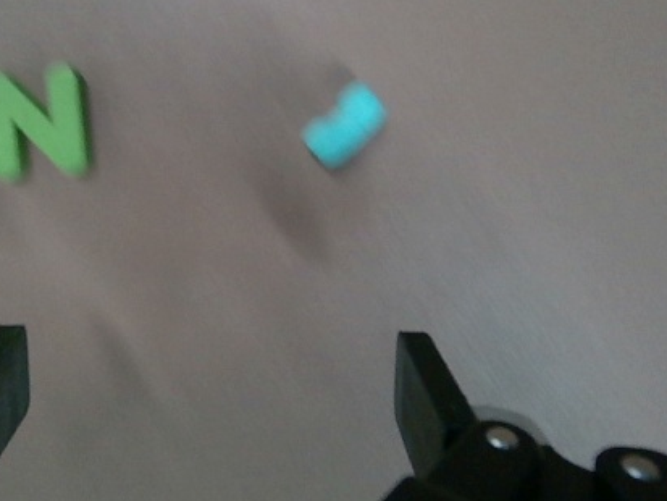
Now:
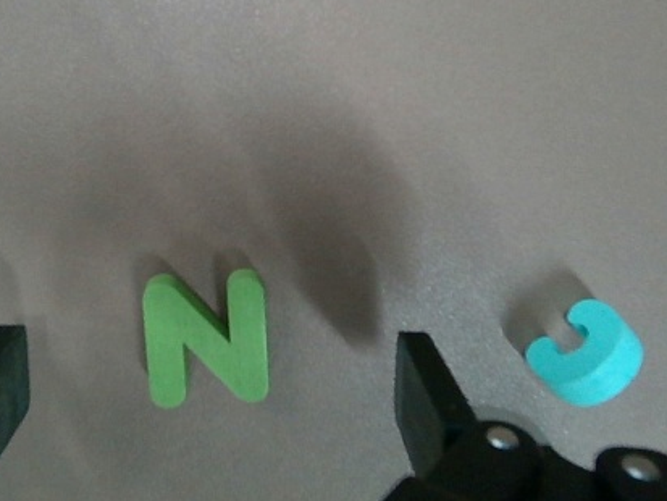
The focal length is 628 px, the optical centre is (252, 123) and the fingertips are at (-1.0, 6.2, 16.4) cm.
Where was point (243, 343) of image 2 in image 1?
[62, 124]
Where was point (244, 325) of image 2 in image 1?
[62, 109]
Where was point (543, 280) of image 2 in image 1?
[321, 74]
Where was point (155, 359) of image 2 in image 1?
out of view
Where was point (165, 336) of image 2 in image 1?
out of view
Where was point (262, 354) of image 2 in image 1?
[78, 133]
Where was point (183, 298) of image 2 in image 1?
[11, 85]
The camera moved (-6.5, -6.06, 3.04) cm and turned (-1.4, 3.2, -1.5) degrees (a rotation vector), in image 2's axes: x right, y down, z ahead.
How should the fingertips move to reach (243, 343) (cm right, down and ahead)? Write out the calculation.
Match in image 1: (62, 124)
Lens distortion: small
With the camera's turn undone = (62, 124) rotated by (1.4, -3.2, 1.5) degrees = (23, 103)
Shift in y = 103 - 343 = -240 px
Pixels from centre = 103 - 123 = -20 px
Depth = (focal length · move down - pixels from centre · move ahead) / shift = (628 · (-6.06) - (-20) · 3.04) / (-240) = (-3805.68 - (-60.8)) / (-240) = -3744.88 / (-240) = 15.6 cm
Right of the camera = (x - centre x) · depth / focal length = (243 - 252) · 15.6 / 628 = -0.2 cm
Down from the camera = (y - centre y) · depth / focal length = (343 - 123) · 15.6 / 628 = 5.5 cm
From the fingertips = (right, down, depth) - fingertips = (-0.2, 5.5, 15.6) - (-1.0, 6.2, 16.4) = (0.8, -0.7, -0.8) cm
Between the fingers? yes
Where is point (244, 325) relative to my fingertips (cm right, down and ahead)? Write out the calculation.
Match in image 1: (62, 109)
Lens distortion: small
With the camera's turn undone = (62, 109) rotated by (1.4, -3.2, 1.5) degrees = (23, 88)
Shift in y = 88 - 325 = -237 px
Pixels from centre = 88 - 123 = -35 px
Depth = (focal length · move down - pixels from centre · move ahead) / shift = (628 · (-6.06) - (-35) · 3.04) / (-237) = (-3805.68 - (-106.4)) / (-237) = -3699.28 / (-237) = 15.6 cm
Right of the camera = (x - centre x) · depth / focal length = (244 - 252) · 15.6 / 628 = -0.2 cm
Down from the camera = (y - centre y) · depth / focal length = (325 - 123) · 15.6 / 628 = 5.0 cm
From the fingertips = (right, down, depth) - fingertips = (-0.2, 5.0, 15.6) - (-1.0, 6.2, 16.4) = (0.8, -1.2, -0.8) cm
Between the fingers? maybe
